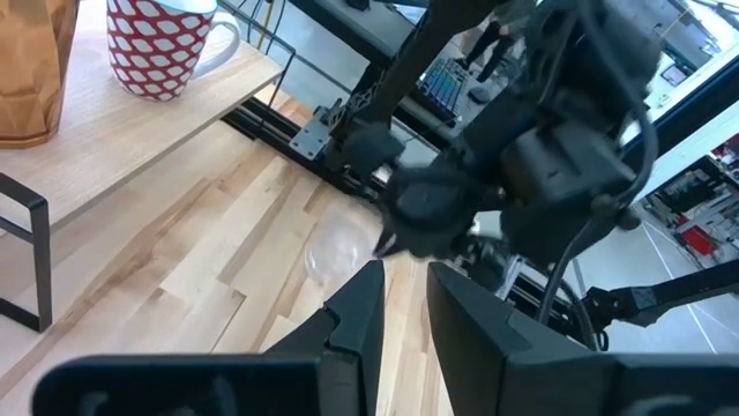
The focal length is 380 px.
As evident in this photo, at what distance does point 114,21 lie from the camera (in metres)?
0.317

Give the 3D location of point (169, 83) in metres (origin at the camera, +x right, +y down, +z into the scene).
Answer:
(-0.202, -0.127, 0.368)

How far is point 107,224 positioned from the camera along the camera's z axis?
1.386ft

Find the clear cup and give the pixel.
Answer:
(336, 250)

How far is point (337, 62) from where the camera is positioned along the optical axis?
2.678 meters

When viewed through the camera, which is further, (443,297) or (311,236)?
(311,236)

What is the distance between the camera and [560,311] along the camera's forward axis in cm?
78.7

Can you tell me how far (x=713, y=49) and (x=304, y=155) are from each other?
197.31 inches

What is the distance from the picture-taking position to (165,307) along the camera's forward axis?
39.9 cm

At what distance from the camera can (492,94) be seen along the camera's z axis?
4.232ft

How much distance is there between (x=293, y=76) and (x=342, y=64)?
38.2cm

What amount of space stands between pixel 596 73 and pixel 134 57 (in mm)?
377

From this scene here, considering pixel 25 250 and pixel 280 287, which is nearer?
pixel 25 250

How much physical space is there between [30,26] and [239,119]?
433mm

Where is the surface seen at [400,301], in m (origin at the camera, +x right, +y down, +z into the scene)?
(0.043, 0.140, 0.586)

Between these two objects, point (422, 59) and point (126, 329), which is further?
point (422, 59)

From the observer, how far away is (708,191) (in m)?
3.721

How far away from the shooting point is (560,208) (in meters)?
0.218
